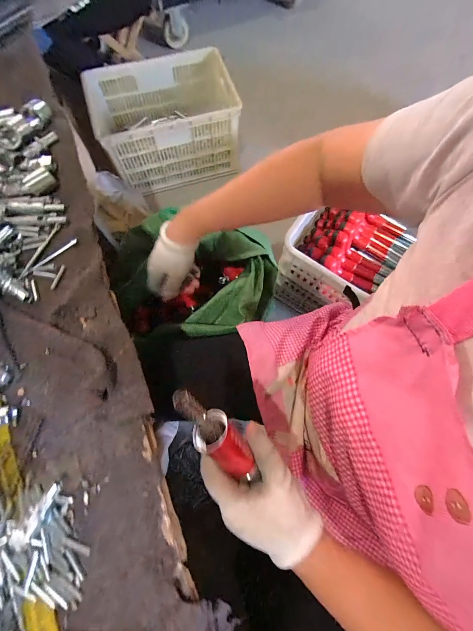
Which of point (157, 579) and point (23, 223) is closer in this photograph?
point (157, 579)

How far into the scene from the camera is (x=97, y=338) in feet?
1.002

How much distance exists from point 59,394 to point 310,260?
21.84 inches

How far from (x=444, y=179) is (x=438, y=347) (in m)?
0.119

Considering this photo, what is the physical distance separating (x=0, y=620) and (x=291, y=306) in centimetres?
86.9

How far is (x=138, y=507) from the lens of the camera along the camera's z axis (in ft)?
0.854

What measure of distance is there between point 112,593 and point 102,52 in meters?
1.646

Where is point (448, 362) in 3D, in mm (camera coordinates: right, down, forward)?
(134, 30, 169)

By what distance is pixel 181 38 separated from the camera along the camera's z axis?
1.393m

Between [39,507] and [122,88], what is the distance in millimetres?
1302

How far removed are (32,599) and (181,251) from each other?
0.380m

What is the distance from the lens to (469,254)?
16.8cm

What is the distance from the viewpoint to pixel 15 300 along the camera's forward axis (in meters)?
0.321

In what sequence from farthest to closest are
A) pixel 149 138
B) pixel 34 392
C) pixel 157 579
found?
1. pixel 149 138
2. pixel 34 392
3. pixel 157 579

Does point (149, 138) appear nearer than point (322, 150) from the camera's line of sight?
No

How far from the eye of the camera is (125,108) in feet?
3.499

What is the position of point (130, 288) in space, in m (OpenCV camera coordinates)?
(-0.238, -0.062, 0.598)

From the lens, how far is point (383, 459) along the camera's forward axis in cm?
21.1

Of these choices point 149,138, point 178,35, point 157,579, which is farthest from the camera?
point 178,35

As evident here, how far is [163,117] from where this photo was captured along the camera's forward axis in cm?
111.6

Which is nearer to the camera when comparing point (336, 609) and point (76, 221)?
point (336, 609)

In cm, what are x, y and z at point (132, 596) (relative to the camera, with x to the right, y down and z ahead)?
(-9.4, 25.3, 24.1)

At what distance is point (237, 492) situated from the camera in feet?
0.725
